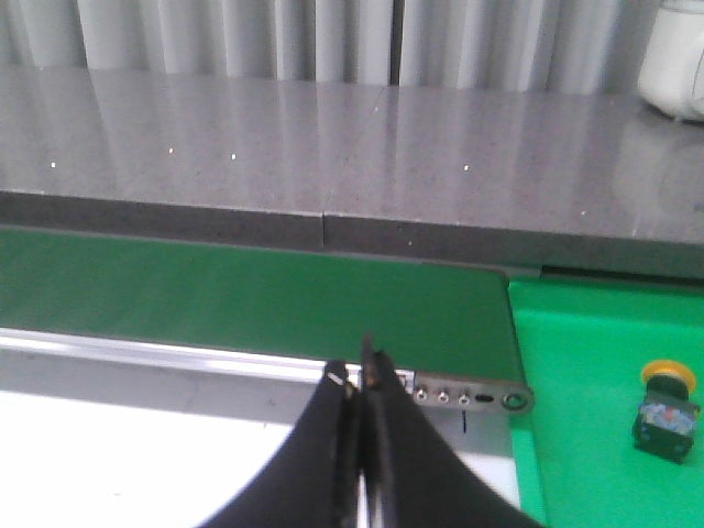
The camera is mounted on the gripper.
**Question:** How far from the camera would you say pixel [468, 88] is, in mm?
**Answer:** 1090

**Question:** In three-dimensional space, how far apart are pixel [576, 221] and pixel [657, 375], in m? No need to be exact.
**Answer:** 0.17

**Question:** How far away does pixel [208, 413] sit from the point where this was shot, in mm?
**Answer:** 441

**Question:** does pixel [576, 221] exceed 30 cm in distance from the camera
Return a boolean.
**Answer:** true

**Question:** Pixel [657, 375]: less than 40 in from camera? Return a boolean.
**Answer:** true

